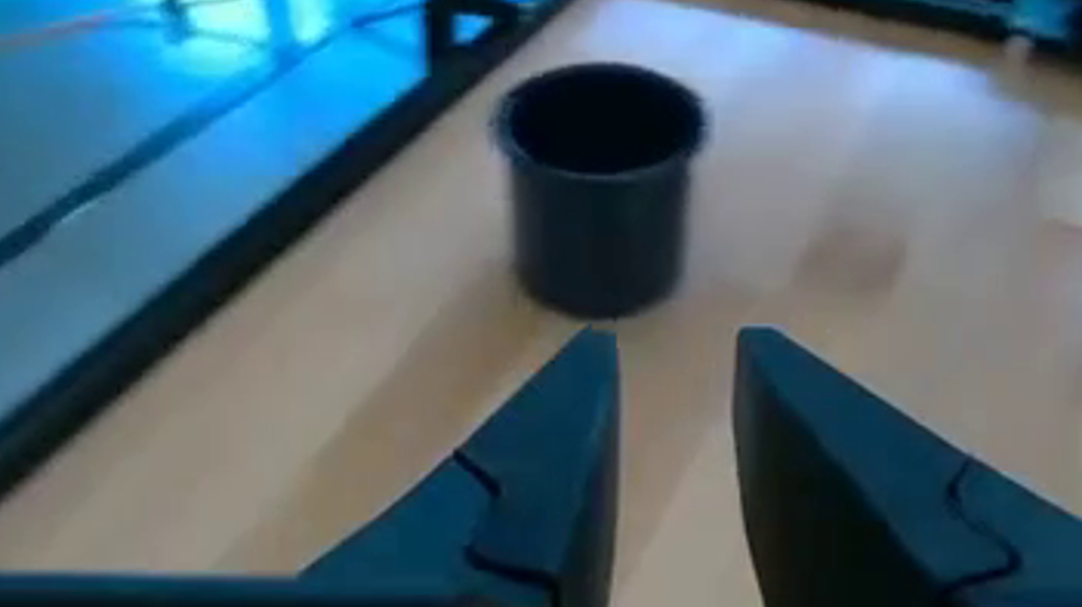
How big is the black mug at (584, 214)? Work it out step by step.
Actual span ≈ 12.9 cm
Edges: (568, 316), (610, 64)
Span in the image = √((610 − 568)² + (316 − 64)²) = 255 px
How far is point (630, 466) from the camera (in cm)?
41.9
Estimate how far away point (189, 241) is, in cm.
176.7
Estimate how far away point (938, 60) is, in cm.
68.7
